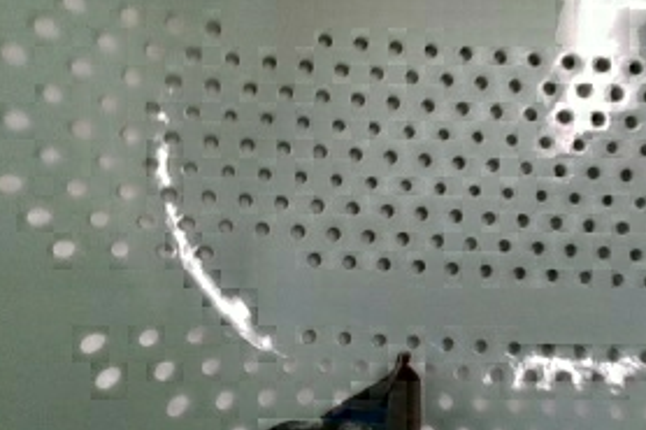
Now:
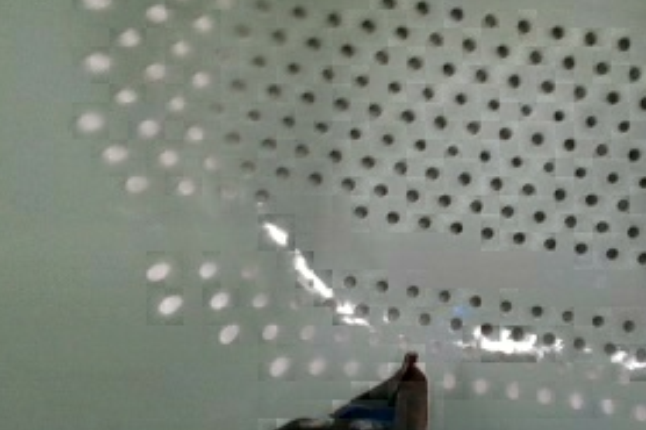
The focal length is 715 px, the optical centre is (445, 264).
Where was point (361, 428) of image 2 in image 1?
on the gripper
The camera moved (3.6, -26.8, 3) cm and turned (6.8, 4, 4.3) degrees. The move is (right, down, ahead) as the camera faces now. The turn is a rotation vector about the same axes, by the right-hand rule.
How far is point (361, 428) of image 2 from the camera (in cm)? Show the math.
Match in image 1: it moves with the camera, so can't triangulate
Depth by eye ≈ 12.6 cm
